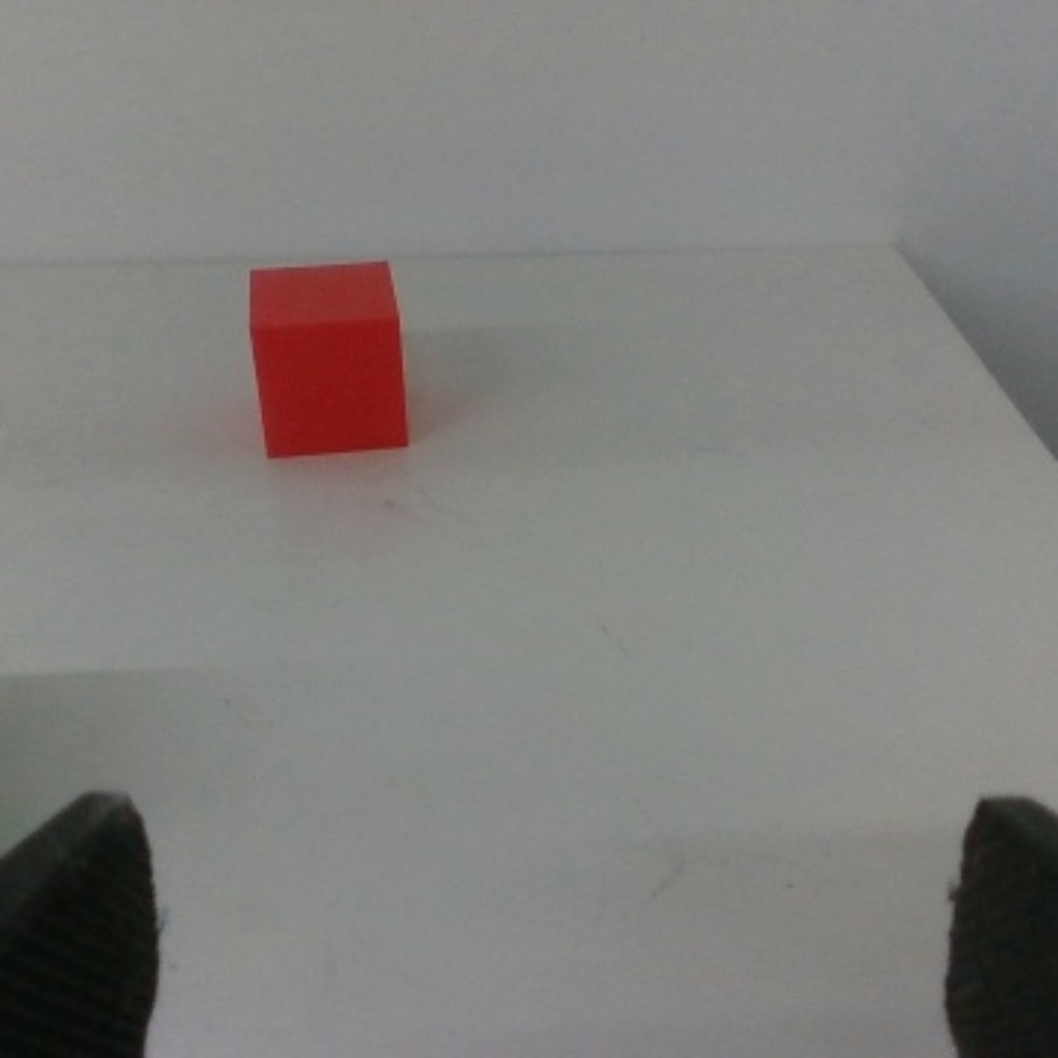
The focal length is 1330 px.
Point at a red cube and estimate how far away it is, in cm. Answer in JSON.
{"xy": [327, 336], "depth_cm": 45.6}
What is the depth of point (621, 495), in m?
0.462
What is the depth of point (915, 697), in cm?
37.5
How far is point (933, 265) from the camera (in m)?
0.650
